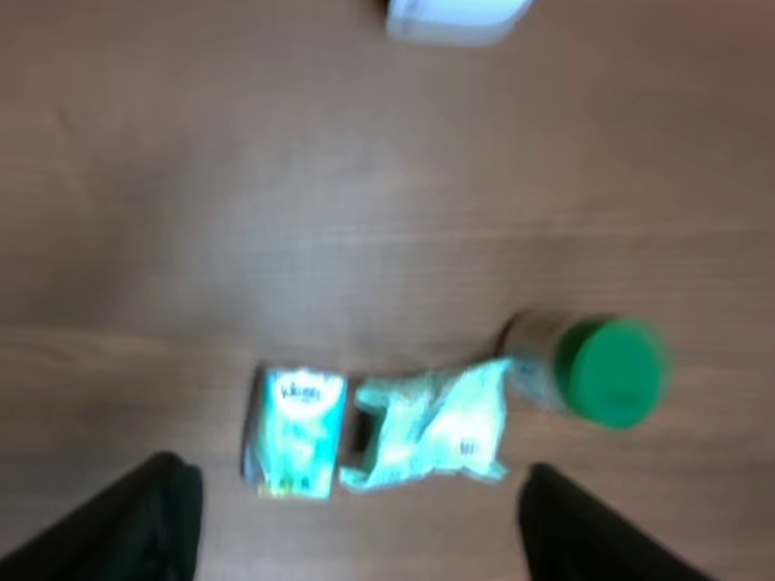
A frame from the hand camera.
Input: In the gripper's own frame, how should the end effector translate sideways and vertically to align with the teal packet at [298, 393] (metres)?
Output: It's 0.035 m to the left and 0.120 m down.
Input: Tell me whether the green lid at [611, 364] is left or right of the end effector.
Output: Right, that's it.
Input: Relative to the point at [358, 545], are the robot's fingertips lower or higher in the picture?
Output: In the picture, the robot's fingertips appear higher than the point at [358, 545].
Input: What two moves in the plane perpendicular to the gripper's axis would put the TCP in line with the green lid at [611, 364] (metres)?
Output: To center the green lid at [611, 364] on the tool axis, the gripper moves 0.147 m to the right and 0.101 m down.
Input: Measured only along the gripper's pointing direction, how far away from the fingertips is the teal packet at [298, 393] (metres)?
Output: I'd say 0.190 m.
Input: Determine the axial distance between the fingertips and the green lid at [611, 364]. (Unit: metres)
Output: About 0.190 m.
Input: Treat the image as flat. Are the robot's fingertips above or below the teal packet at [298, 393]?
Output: In the image, the robot's fingertips are below the teal packet at [298, 393].
